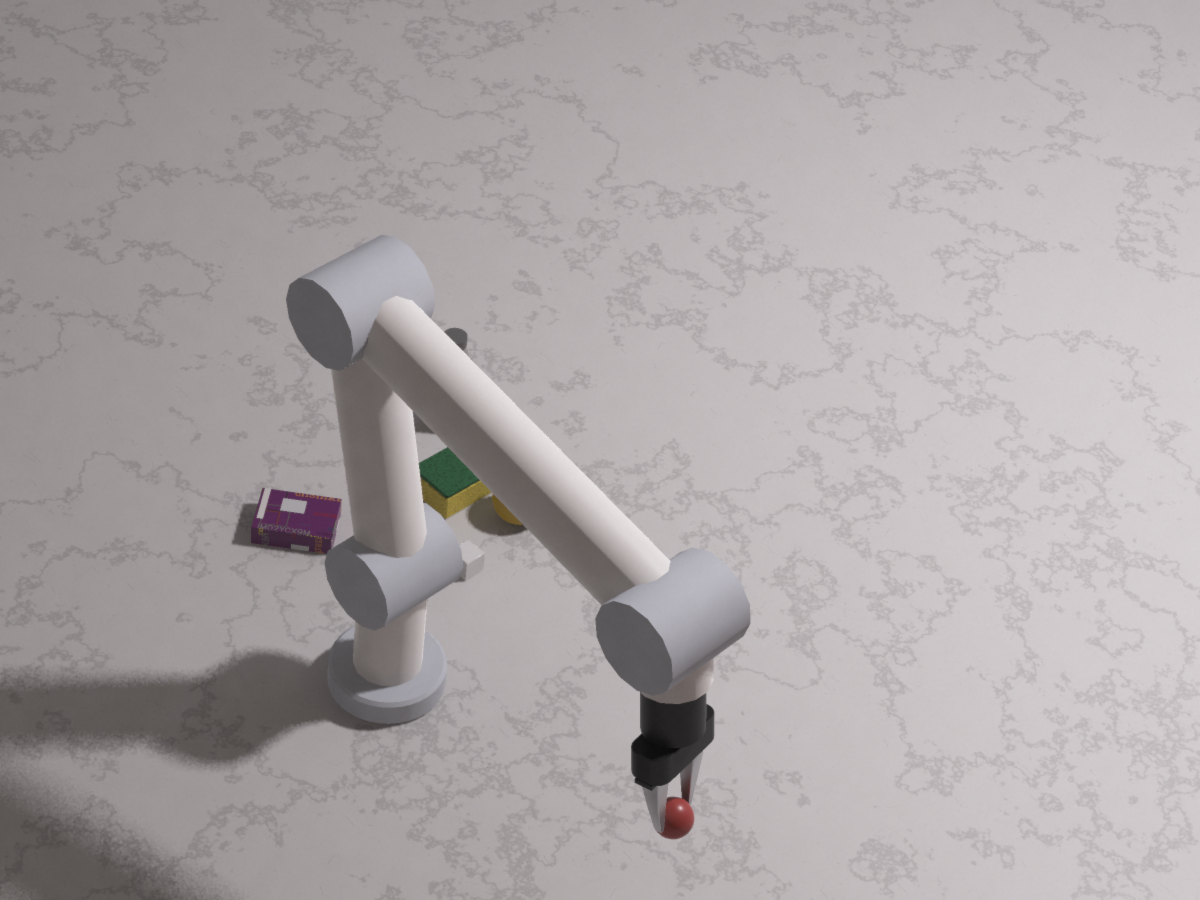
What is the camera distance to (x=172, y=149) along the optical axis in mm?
3506

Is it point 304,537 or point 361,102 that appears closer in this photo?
point 304,537

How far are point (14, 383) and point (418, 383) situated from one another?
86.8cm

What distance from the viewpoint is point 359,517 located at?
2.638 metres

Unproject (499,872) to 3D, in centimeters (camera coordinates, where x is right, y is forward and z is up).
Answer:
(-10.6, 265.9, -44.4)

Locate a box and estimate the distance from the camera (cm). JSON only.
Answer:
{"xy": [296, 520], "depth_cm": 296.8}

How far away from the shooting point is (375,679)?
9.123ft

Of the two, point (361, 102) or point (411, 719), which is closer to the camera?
point (411, 719)

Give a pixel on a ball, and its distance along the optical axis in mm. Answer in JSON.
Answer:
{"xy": [677, 818], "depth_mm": 2517}

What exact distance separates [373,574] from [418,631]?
136 mm

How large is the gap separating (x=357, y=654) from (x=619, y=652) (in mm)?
488

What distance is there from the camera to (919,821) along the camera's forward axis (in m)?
2.767

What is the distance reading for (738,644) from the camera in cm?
293.2

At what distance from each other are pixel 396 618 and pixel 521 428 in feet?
1.138

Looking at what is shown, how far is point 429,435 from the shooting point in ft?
10.292

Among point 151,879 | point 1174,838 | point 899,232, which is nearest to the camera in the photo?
point 151,879

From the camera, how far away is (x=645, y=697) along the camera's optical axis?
242.5 centimetres

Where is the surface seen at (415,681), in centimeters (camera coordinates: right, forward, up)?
(-20.4, 279.4, -25.6)

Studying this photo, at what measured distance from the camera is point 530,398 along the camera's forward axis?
3.206 meters
